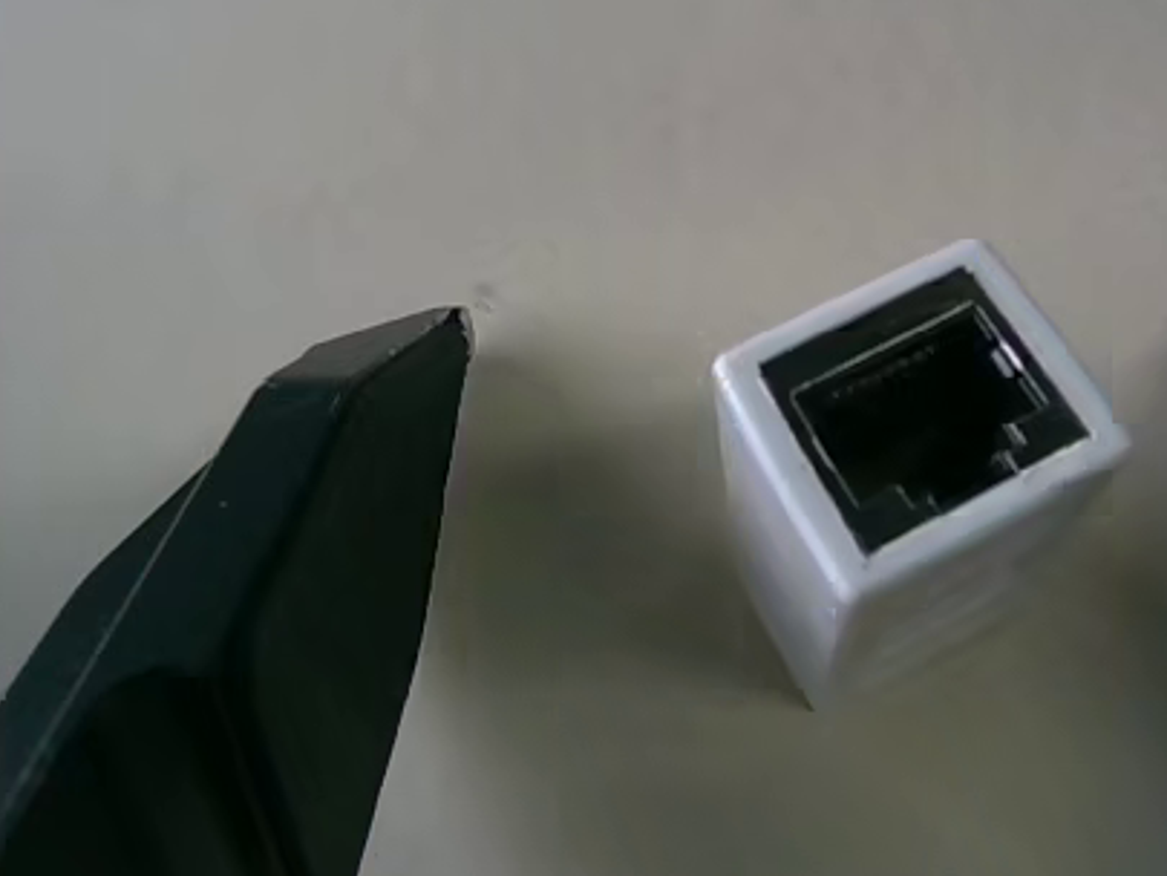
A gripper closing on the small white boxy plastic coupler at <911, 430> needs an opening of about 29 millimetres.
